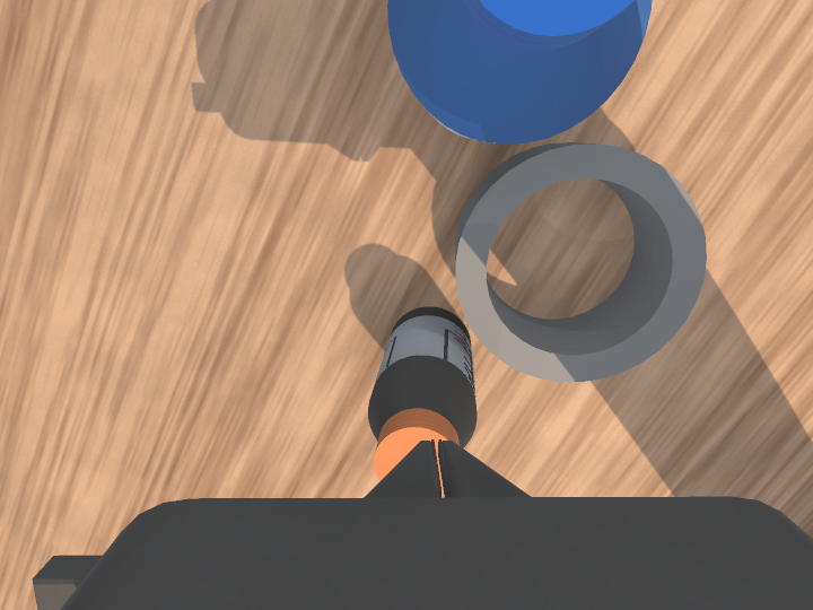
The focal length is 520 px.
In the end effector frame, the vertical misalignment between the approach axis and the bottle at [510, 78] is three inches up.
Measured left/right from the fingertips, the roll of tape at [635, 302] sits four inches right.
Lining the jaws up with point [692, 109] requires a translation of five inches right and four inches up.
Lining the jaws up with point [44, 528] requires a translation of ten inches left and six inches down.
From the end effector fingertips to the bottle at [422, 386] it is three inches.
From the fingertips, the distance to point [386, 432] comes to two inches.
